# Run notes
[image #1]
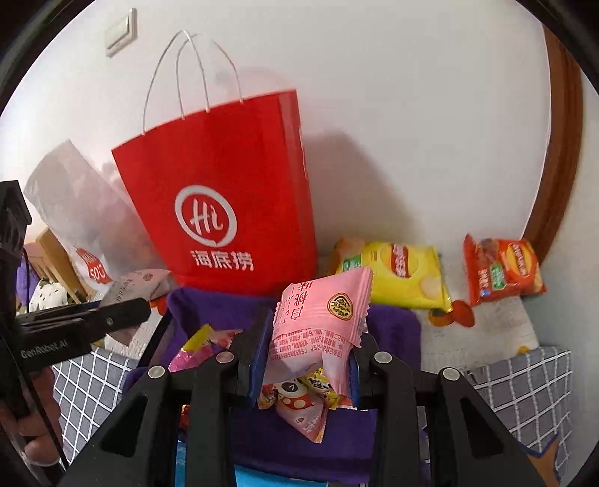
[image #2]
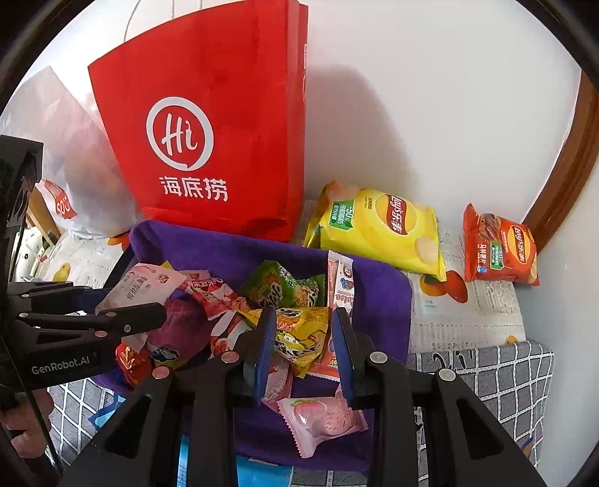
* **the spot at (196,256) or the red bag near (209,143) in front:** the red bag near (209,143)
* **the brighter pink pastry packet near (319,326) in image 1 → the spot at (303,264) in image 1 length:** 18.3 centimeters
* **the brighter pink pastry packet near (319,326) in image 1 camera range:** 8.8 centimeters
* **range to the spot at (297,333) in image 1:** 9.0 centimeters
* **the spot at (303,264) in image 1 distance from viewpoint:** 27.0 centimeters
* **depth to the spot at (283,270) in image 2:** 19.8 centimeters
